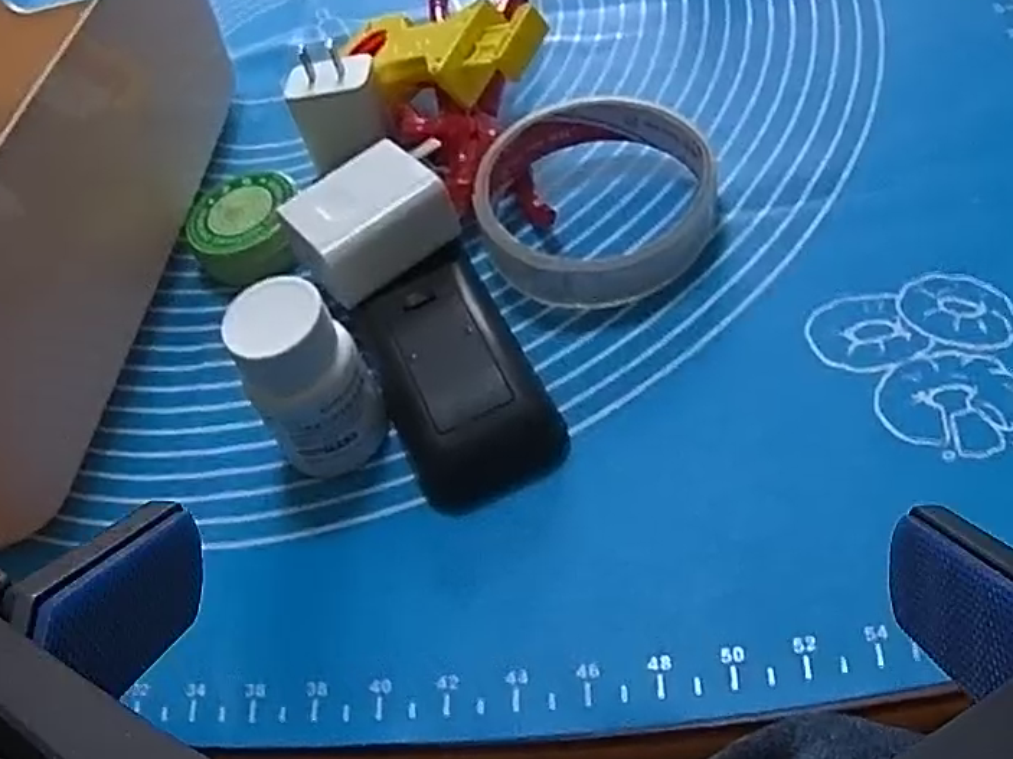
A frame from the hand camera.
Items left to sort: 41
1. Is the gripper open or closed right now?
It's open.
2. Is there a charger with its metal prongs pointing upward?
Yes, a white charger has its prongs sticking up.
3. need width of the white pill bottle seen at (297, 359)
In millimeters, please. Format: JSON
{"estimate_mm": 37}
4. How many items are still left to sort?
41 items
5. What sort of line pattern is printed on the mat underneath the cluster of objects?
The mat has white concentric curved lines printed on it.
